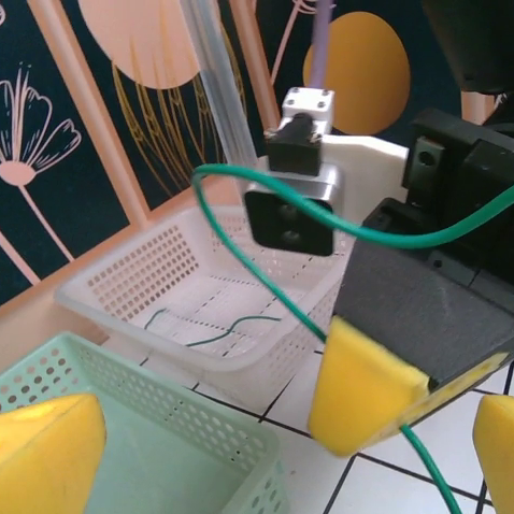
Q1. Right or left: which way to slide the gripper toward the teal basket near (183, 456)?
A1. left

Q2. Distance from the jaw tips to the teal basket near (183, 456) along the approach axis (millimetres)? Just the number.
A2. 205

